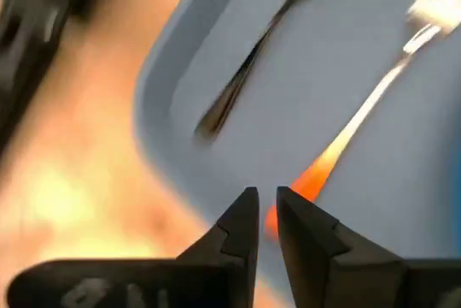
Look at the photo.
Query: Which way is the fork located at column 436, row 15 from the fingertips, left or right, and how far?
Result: right by 91 mm
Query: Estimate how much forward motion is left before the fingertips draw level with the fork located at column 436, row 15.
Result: around 66 mm
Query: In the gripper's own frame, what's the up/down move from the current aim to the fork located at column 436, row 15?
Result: up by 73 mm
